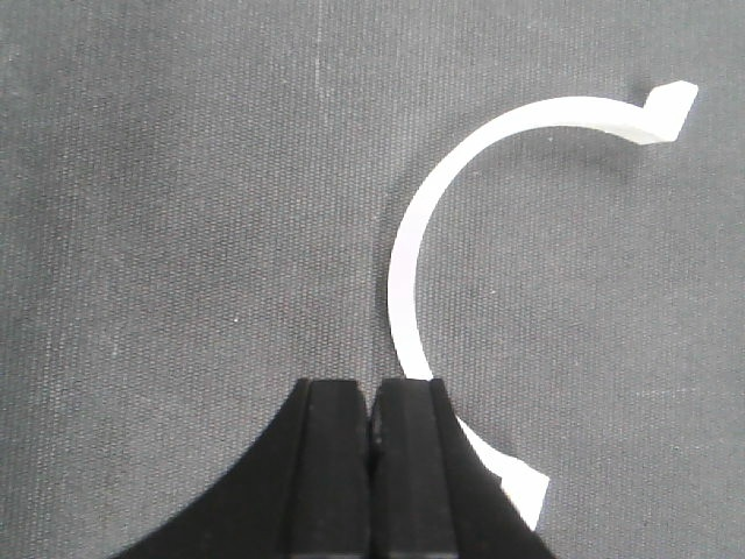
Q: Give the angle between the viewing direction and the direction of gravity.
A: Roughly 9°.
